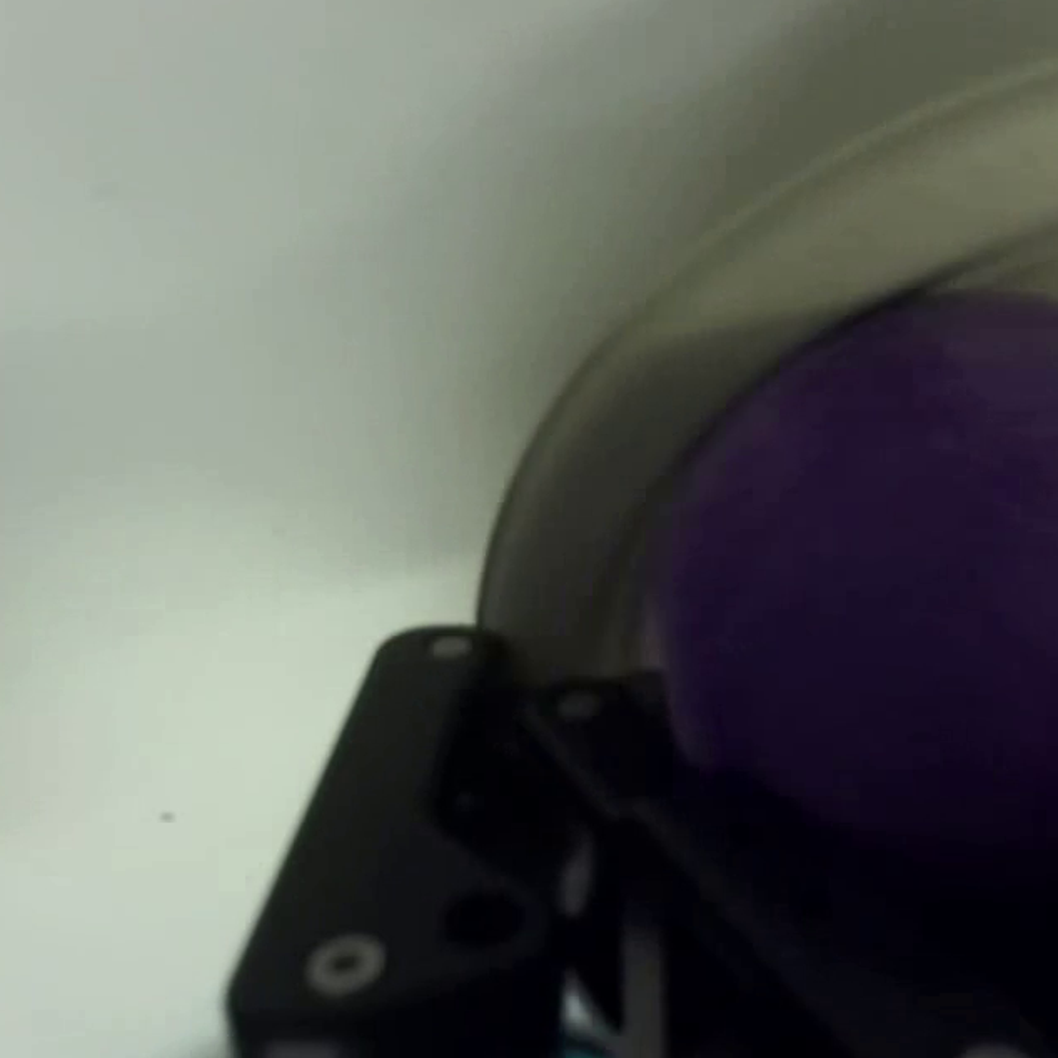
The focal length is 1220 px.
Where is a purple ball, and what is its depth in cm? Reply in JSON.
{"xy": [987, 614], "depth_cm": 9.3}
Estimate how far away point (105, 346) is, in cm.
15.0
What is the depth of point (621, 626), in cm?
13.8
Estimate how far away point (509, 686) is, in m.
0.129
